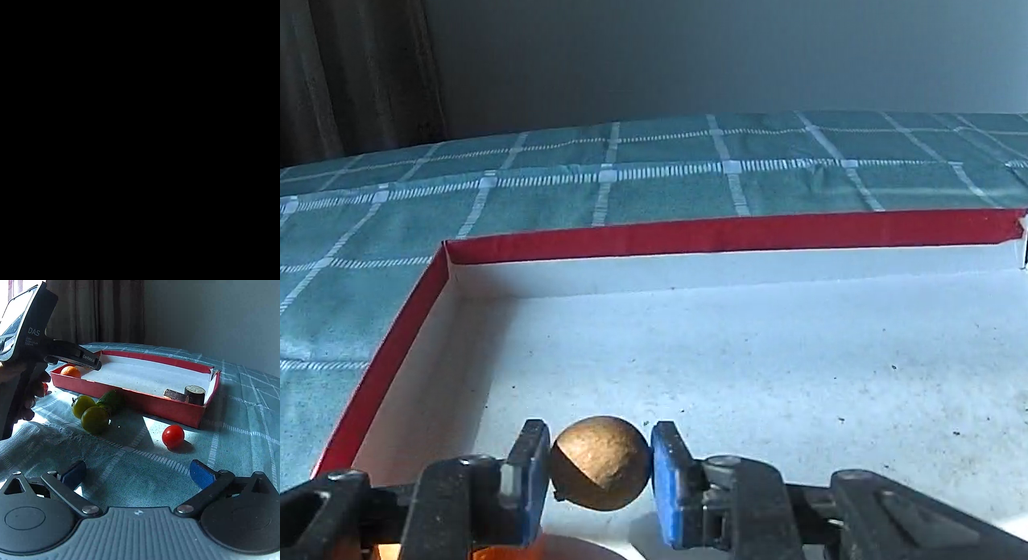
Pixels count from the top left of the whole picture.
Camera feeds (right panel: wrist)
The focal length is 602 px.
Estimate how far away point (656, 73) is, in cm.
108.4
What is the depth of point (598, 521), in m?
0.179
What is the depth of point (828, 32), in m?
0.943
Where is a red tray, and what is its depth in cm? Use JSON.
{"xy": [704, 236], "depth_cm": 28.0}
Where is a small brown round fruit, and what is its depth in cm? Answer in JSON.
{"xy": [598, 463], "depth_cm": 13.2}
